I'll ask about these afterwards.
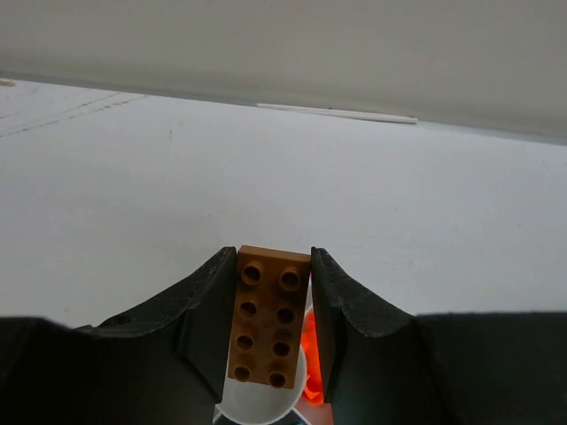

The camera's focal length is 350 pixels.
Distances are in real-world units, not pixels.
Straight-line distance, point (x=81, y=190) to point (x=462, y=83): 0.500 m.
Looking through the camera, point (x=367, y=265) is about 0.381 m away.
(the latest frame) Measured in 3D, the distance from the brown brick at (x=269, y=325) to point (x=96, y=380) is 0.101 m.
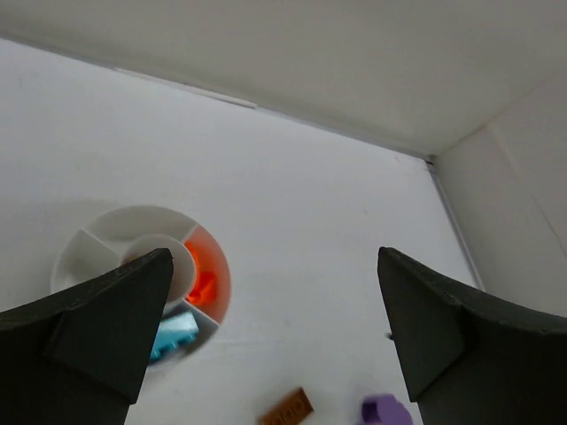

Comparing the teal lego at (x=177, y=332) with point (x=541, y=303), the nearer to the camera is the teal lego at (x=177, y=332).
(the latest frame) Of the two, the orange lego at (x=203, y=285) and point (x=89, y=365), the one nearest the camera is point (x=89, y=365).
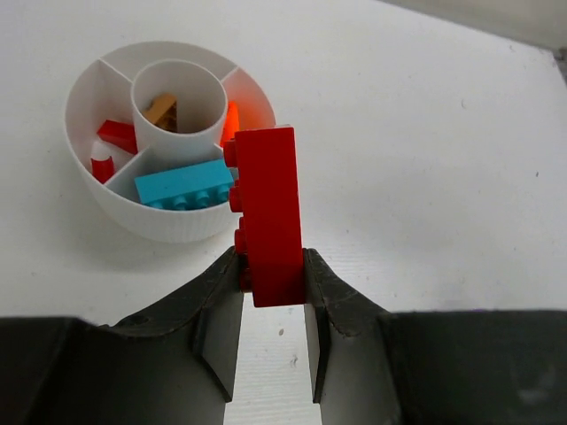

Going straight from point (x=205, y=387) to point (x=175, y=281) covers 0.234 m.
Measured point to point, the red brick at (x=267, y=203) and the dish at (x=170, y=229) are 0.152 m apart.
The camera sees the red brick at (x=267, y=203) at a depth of 0.119 m.
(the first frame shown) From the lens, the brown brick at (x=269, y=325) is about 0.143 m away.
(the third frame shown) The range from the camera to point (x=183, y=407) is 0.069 m.
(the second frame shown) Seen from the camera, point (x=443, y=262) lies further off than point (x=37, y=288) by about 0.376 m.
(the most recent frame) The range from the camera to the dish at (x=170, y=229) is 0.249 m.
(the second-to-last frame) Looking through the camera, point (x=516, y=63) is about 0.658 m away.
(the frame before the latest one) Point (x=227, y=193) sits 0.504 m from the camera.
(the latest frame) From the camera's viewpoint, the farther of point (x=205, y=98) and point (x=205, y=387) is point (x=205, y=98).
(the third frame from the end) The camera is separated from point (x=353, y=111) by 0.502 m.
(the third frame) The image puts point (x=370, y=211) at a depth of 0.388 m.
